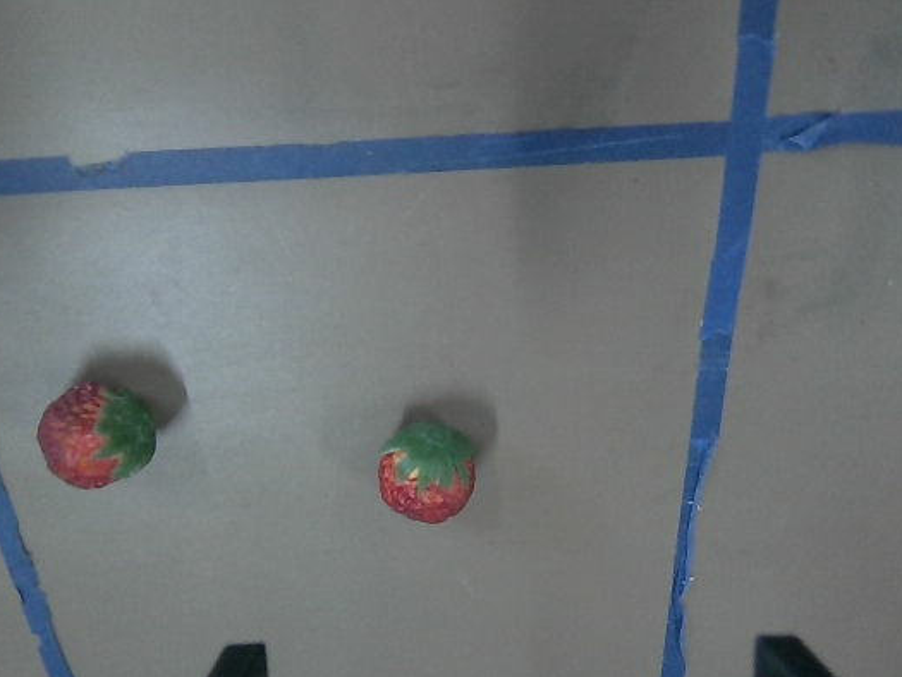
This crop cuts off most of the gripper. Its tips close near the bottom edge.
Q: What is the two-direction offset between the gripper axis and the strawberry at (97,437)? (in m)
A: 0.114 m left; 0.031 m up
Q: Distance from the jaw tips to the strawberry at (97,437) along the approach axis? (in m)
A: 0.073 m
